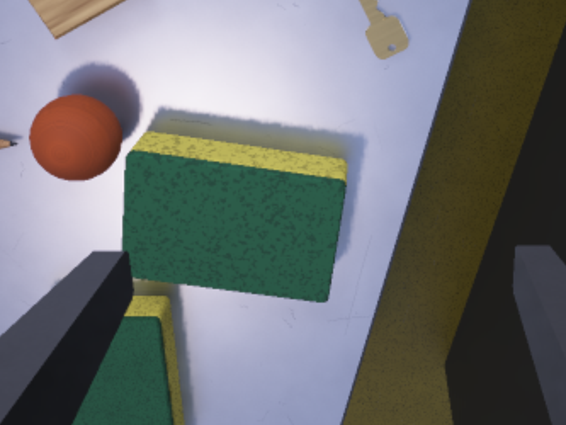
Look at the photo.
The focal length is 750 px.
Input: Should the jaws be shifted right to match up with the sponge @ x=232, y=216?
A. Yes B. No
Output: B. No
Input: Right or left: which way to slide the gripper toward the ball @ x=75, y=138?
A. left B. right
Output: A. left
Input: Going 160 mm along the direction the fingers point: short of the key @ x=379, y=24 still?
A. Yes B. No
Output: A. Yes
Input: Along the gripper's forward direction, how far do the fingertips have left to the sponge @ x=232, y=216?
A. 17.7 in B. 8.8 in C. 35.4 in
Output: B. 8.8 in
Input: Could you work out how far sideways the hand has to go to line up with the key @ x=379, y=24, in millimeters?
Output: Right: 13 mm.
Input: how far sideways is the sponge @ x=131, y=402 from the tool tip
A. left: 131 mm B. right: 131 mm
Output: A. left: 131 mm
